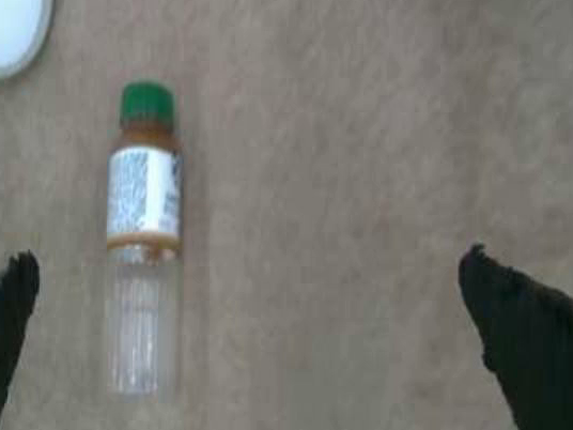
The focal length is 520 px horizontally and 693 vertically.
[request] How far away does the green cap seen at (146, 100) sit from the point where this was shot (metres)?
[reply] 0.368 metres.
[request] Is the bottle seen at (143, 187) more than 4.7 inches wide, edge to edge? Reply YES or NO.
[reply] NO.
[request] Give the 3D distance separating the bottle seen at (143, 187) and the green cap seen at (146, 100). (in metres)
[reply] 0.048 metres.
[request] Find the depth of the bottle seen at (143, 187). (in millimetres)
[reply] 361 millimetres.
